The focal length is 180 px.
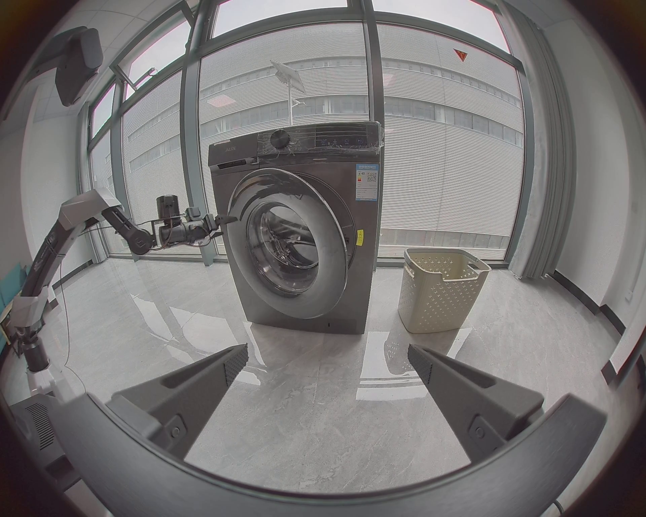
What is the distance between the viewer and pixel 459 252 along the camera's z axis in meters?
0.799

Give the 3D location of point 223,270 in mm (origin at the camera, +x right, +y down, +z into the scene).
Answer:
(-882, 105, 1413)

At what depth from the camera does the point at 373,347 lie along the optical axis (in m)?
0.710

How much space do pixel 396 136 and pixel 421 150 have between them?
20.1 centimetres

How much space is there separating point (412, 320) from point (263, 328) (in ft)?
2.386

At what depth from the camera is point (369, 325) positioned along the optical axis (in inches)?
32.60

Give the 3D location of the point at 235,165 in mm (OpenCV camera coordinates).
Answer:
(-298, -314, 509)

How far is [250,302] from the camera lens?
2.530 ft

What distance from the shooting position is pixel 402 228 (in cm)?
126.3

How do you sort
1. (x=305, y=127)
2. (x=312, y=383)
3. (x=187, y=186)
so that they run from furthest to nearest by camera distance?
1. (x=187, y=186)
2. (x=312, y=383)
3. (x=305, y=127)

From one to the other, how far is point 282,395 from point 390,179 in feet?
4.424

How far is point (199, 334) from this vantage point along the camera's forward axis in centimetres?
75.0

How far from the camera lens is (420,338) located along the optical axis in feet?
2.361

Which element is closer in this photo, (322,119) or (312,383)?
(312,383)

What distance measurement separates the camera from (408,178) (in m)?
1.092

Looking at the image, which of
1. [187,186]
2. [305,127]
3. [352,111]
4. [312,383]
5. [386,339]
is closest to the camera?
[305,127]

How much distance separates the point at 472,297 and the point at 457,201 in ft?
2.784

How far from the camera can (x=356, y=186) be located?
1.638 feet

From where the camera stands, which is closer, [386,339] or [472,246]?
[386,339]

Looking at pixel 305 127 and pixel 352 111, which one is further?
pixel 352 111

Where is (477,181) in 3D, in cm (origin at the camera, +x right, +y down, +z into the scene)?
(119.2, -59.1, 100.9)

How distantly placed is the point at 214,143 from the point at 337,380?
3.210 feet

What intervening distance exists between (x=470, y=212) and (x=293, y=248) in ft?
4.682
